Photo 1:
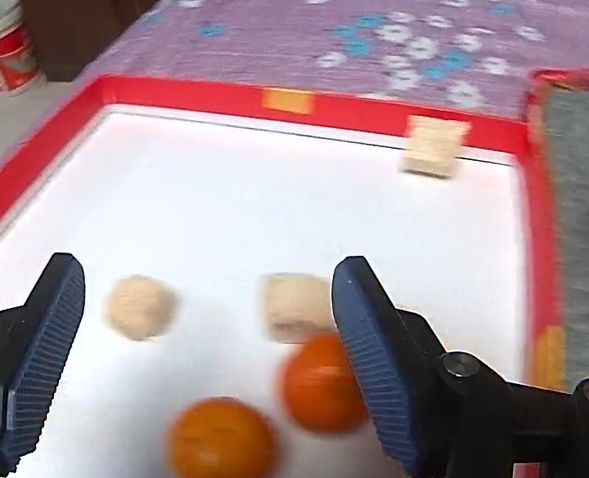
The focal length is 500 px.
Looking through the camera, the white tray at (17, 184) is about 0.239m away.
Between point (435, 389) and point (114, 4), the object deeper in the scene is point (114, 4).
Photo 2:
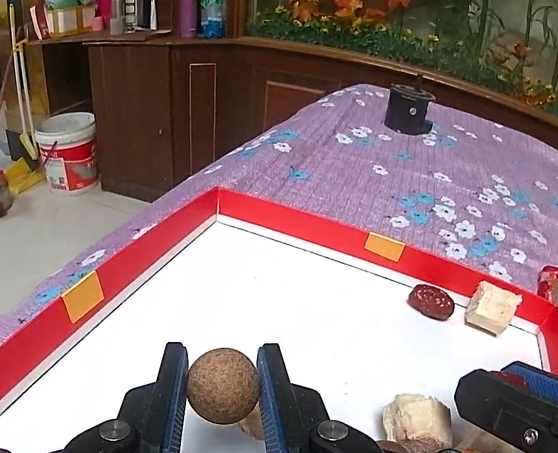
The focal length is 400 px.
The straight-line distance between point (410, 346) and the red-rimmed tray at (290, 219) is 0.117m.
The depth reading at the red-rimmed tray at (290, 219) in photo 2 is 0.273m.
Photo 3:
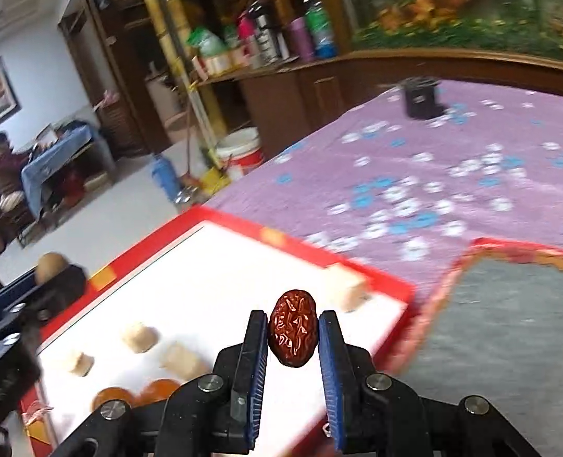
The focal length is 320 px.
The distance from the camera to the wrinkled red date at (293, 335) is 0.109m.
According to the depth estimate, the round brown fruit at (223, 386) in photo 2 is 0.104m from the camera.
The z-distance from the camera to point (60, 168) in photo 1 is 0.265m.
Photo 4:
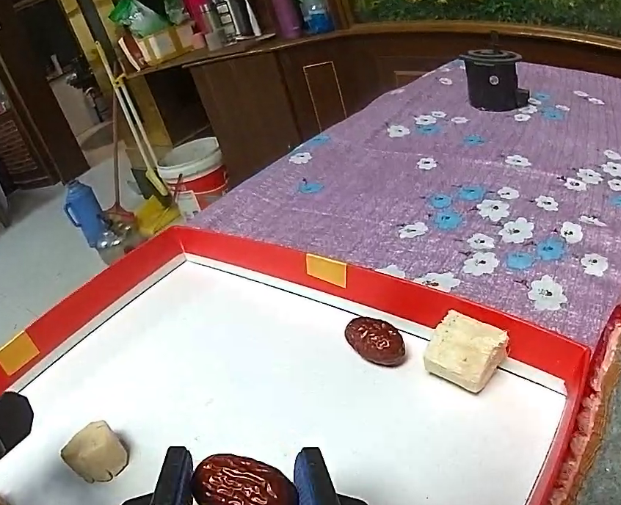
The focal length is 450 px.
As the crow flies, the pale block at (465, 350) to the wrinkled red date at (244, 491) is 0.105m.
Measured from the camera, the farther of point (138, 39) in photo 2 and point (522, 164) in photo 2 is point (138, 39) in photo 2.
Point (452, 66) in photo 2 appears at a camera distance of 1.262m.
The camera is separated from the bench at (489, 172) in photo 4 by 0.339m.
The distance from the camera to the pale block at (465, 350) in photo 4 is 0.168m.
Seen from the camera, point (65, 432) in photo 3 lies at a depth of 0.167m.
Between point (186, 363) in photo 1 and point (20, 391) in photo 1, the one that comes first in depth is point (20, 391) in photo 1.
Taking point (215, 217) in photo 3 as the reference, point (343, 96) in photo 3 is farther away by 1.109m.
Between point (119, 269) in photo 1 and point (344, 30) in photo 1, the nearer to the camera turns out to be point (119, 269) in photo 1.
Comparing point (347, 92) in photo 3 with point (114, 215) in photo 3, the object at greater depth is point (114, 215) in photo 3.
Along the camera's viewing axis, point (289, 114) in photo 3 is 1.579m out.
